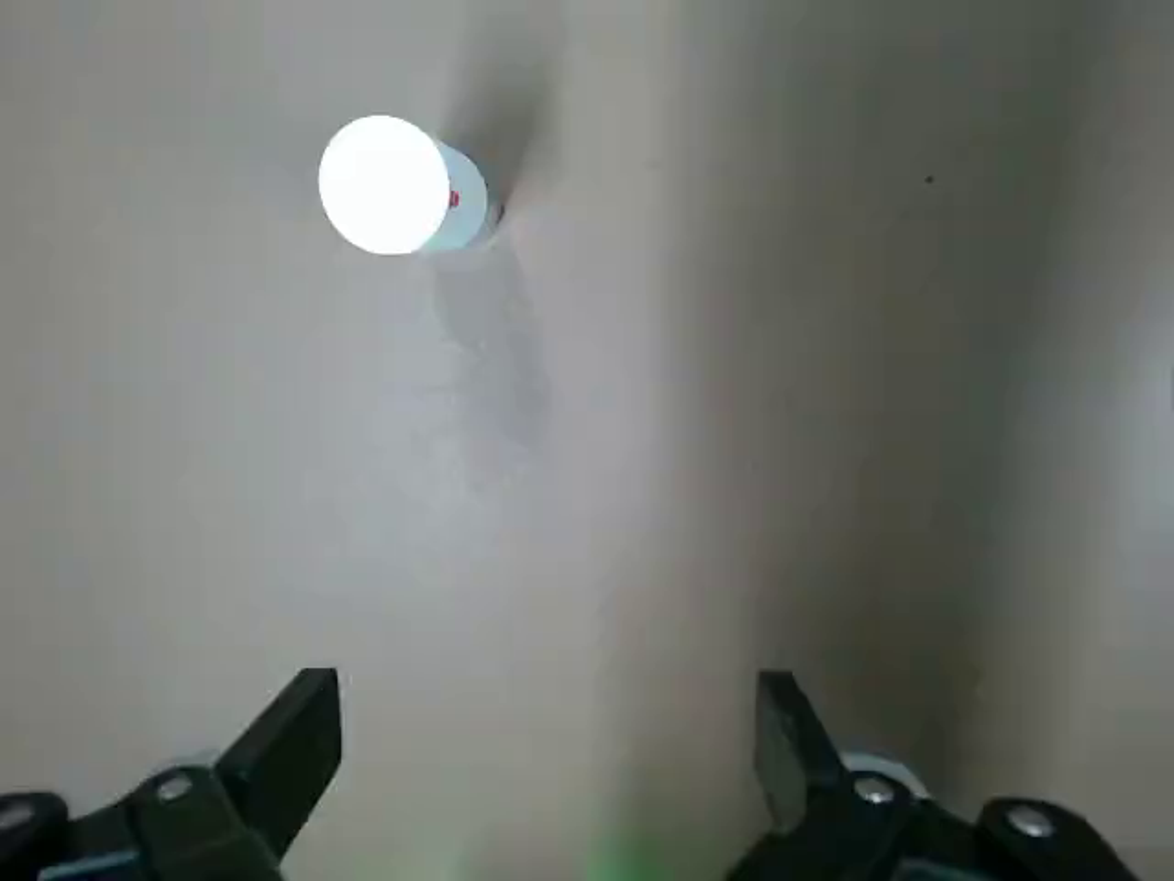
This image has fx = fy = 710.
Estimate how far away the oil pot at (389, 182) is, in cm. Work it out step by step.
Physical size ≈ 5.8 cm
Opposite edges: (373, 252), (438, 139)
Size in the image = sqrt((438 - 373)^2 + (252 - 139)^2) = 130 px
Distance = focal length * physical size / size in the image = 710 * 5.8 / 130 = 31.7 cm
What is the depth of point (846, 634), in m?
0.58
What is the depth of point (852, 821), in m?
0.09
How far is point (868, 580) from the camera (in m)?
0.56
